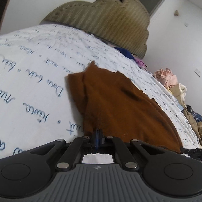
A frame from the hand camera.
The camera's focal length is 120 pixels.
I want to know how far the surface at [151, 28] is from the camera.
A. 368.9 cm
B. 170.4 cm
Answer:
B
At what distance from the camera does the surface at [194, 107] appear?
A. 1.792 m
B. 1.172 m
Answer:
A
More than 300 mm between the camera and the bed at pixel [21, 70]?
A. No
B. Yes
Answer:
A
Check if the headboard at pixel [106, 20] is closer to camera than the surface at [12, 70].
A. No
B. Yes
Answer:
A
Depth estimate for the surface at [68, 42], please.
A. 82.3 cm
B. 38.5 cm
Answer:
B
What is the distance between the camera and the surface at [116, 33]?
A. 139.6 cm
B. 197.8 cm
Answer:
A
